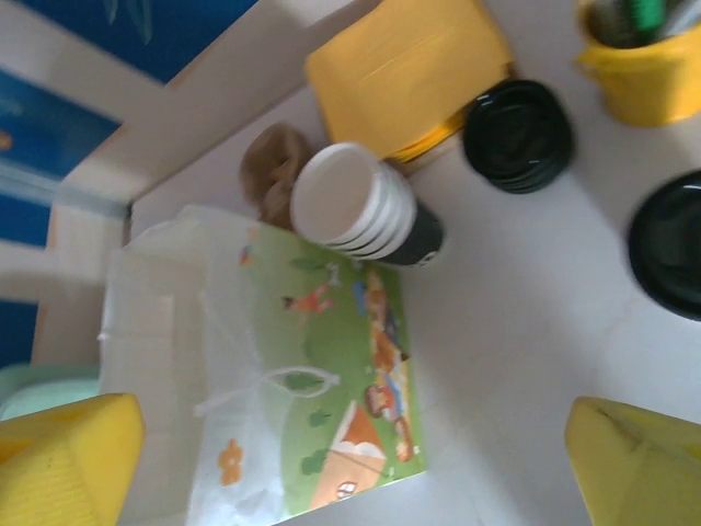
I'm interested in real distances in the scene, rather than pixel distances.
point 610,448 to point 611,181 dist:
0.360 m
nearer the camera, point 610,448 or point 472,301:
point 610,448
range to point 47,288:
0.826 m
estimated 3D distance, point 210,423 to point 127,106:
0.638 m
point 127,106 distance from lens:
0.699 m
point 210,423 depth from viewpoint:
0.245 m
